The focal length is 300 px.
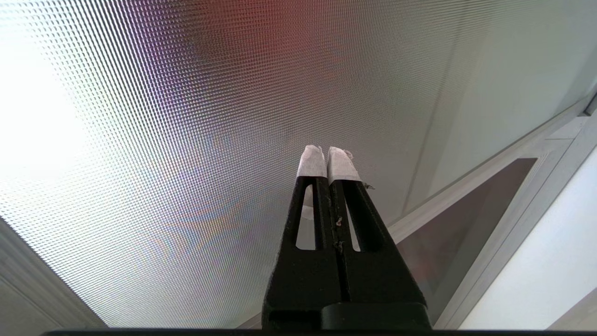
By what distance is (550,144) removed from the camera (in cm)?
43.7

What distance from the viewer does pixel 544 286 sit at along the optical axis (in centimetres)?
54.3

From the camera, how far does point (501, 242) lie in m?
0.60

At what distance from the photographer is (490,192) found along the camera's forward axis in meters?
0.51

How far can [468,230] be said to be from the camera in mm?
576

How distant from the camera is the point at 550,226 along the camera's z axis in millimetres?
528

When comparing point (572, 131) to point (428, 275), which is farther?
point (428, 275)

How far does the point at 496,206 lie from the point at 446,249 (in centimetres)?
13.9

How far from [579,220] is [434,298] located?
39.0 centimetres

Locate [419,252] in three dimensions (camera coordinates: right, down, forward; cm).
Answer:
(24.5, 17.3, 61.2)

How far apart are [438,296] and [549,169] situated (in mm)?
418

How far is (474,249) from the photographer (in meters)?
0.62

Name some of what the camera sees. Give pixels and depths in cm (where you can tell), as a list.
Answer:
- white wall [537, 261]: 56.3 cm
- patterned glass panel [186, 117]
- silver frame bar [459, 190]

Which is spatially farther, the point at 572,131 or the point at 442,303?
the point at 442,303

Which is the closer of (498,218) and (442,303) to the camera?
(498,218)

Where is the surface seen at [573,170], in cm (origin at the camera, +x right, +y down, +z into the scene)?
(42.9, 0.4, 46.6)

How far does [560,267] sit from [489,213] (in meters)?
0.14

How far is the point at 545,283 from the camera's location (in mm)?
543
